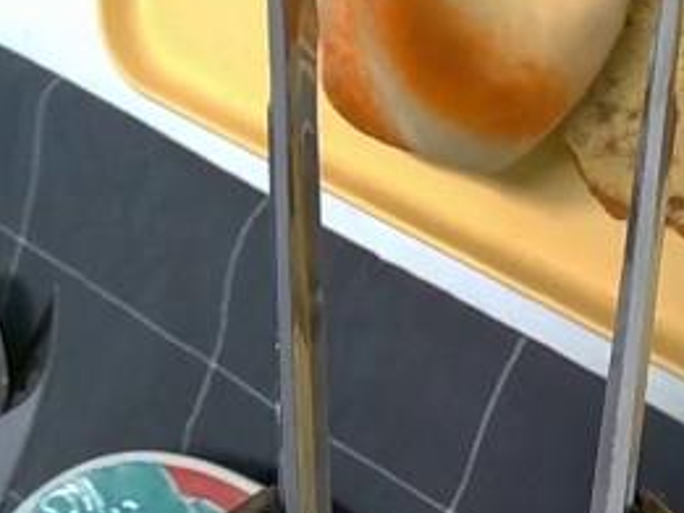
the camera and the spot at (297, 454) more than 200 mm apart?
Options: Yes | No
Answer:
No
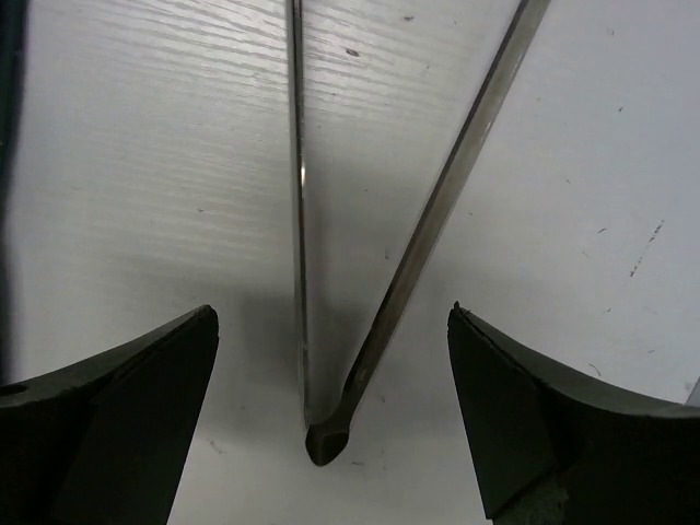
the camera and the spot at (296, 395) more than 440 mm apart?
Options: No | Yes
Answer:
No
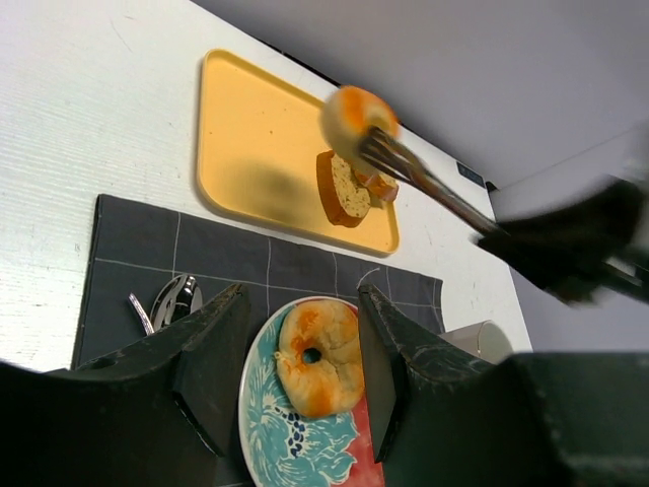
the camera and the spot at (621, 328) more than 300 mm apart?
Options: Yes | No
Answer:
Yes
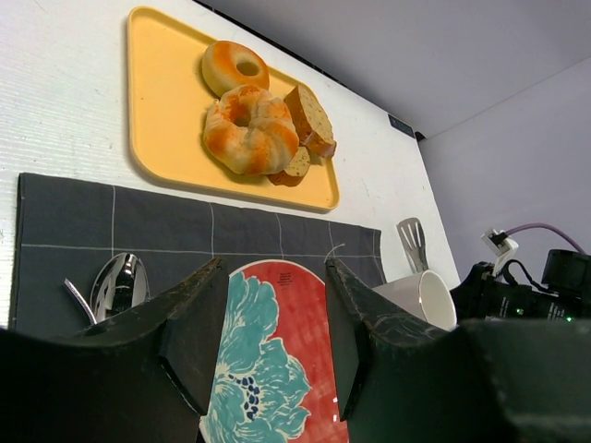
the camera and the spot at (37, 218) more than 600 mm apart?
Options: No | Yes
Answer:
No
